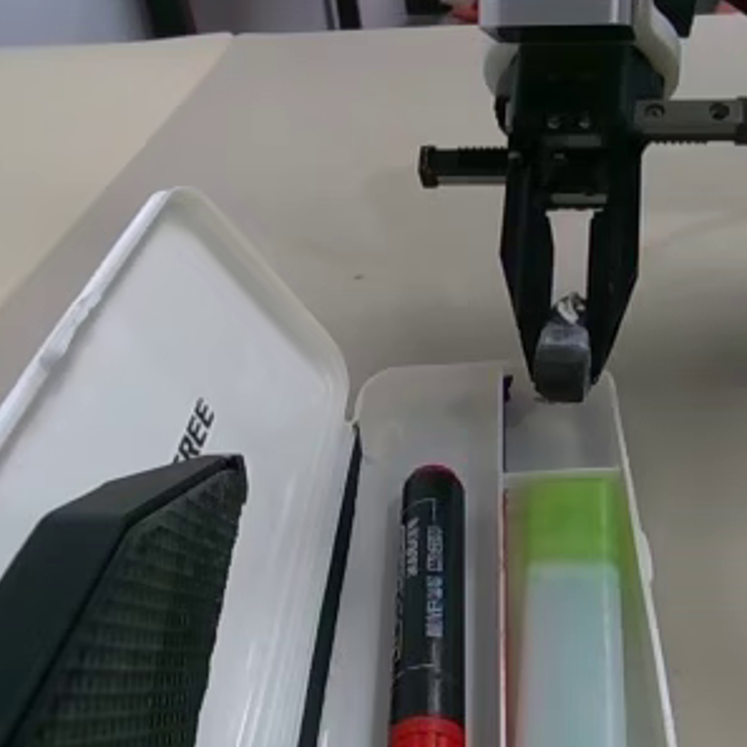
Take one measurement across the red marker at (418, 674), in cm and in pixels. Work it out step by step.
Physical size ≈ 1.7 cm
Edges: (394, 674), (464, 676)
Apparent size = √((464 - 394)² + (676 - 674)²) = 70 px
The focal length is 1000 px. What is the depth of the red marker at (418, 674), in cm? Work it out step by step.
Depth = focal length · physical size / apparent size = 1000 · 1.7 / 70 = 24.3 cm
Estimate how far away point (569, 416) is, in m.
0.340
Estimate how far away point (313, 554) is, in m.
0.290
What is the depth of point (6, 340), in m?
0.415
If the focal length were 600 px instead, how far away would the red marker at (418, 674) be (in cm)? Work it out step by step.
Depth = focal length · physical size / apparent size = 600 · 1.7 / 70 = 14.6 cm
